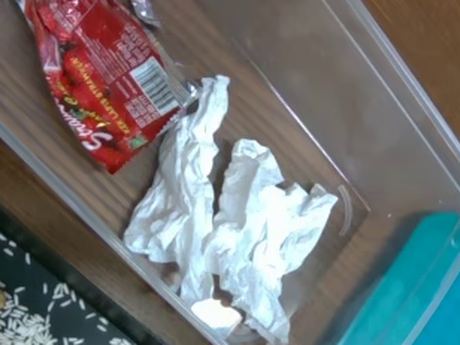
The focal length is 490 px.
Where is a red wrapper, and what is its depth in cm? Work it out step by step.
Position in the image: (114, 90)
Edges: (46, 80), (134, 18)
Size in pixels = sqrt((134 - 46)^2 + (80 - 18)^2) = 108 px
Actual size: about 6.3 cm
Depth = focal length * actual size / size in pixels = 490 * 6.3 / 108 = 28.6 cm
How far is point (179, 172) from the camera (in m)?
0.30
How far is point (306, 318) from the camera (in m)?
0.36
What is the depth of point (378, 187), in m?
0.36
